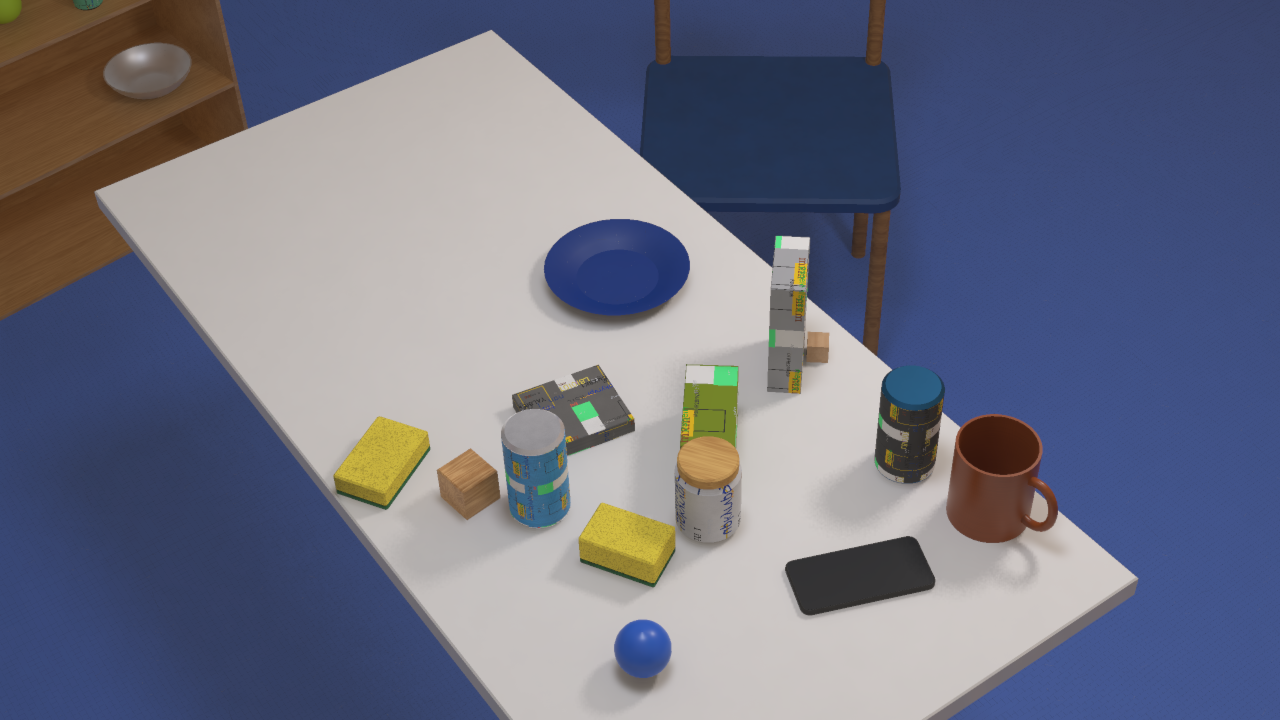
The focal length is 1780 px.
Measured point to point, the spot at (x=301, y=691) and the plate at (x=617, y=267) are 1.0 m apart.
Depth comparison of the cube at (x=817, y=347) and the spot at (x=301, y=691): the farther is the spot at (x=301, y=691).
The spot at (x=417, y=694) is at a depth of 2.8 m.
